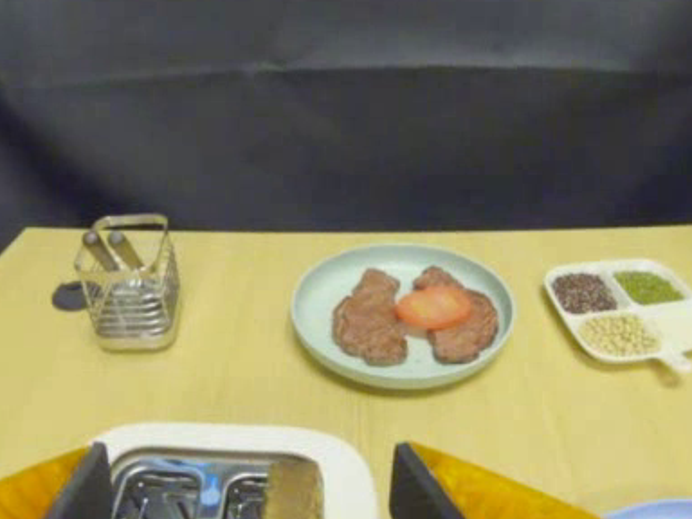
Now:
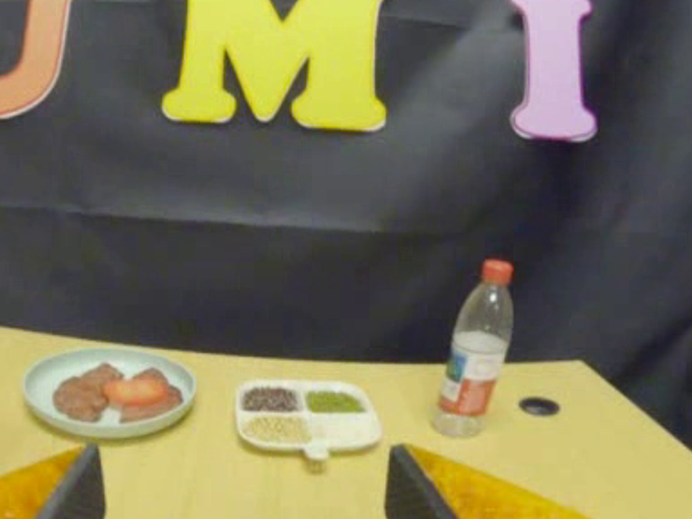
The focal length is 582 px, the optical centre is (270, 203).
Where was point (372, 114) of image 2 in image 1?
out of view
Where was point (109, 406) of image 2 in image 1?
[410, 335]
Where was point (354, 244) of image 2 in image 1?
[606, 93]
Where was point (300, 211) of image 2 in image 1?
[548, 56]
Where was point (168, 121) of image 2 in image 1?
out of view
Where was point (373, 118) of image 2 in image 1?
out of view
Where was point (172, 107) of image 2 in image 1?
out of view
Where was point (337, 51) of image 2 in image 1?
out of view
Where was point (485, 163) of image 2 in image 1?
out of view
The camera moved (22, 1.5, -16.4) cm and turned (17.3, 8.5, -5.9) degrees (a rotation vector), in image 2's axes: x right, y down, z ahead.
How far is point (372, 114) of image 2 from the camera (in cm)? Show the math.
Same point in image 1: out of view, so can't triangulate
Estimated depth ≈ 90.5 cm
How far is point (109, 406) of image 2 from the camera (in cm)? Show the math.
Same point in image 1: (410, 335)
Lens distortion: too large to triangulate
Estimated depth ≈ 60.4 cm
